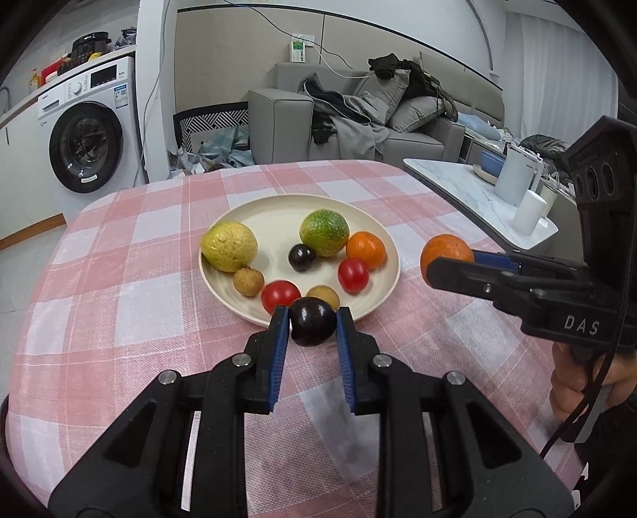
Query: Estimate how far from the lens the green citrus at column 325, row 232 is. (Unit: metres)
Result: It's 0.225 m away.
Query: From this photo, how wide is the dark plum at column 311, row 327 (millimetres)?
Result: roughly 22 mm
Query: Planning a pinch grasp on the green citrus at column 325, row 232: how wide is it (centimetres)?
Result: Approximately 4.7 cm.
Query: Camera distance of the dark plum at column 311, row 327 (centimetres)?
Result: It's roughly 11.0 cm from the lens.
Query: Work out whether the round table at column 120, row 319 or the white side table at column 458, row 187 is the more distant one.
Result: I think the white side table.
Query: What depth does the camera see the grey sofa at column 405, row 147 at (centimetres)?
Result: It's 124.4 cm away.
